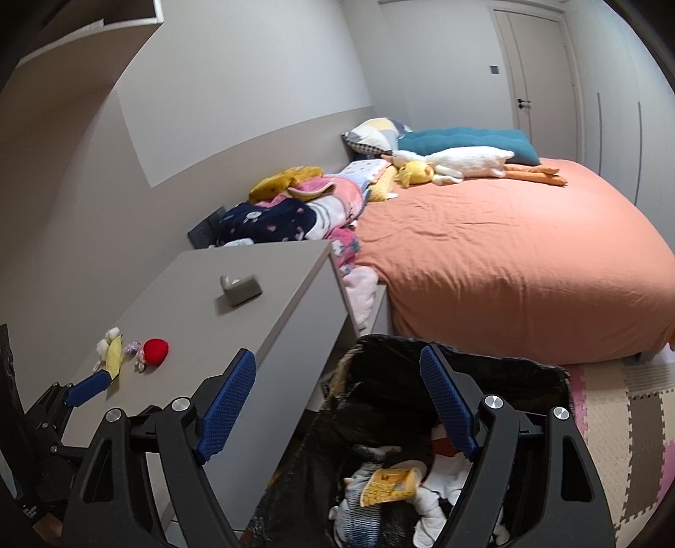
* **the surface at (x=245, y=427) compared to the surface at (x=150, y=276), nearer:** The surface at (x=245, y=427)
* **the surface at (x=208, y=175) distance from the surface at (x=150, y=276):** 0.371 m
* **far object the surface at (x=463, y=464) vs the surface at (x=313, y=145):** The surface at (x=313, y=145)
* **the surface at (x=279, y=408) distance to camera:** 0.329 m
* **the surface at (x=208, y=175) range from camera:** 0.712 m
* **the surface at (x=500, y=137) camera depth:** 1.304 m
